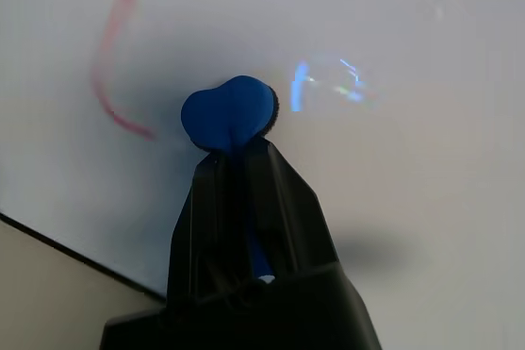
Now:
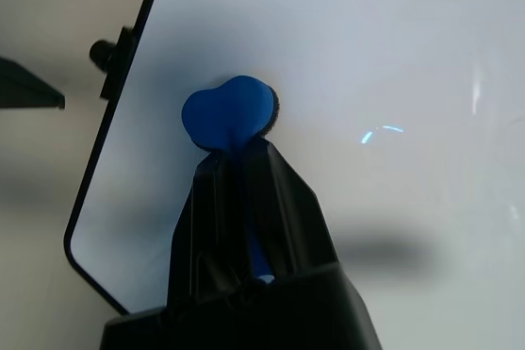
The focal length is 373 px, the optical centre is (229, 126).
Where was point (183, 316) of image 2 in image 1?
on the gripper
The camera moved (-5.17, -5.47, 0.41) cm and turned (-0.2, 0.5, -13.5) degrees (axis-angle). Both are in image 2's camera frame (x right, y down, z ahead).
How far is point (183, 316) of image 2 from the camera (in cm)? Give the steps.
Match in image 1: it moves with the camera, so can't triangulate
Estimated depth ≈ 6.8 cm
